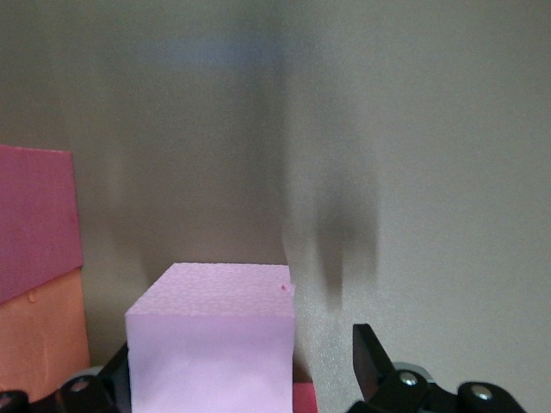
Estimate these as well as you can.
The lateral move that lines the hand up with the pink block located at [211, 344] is 1.3 cm to the left.
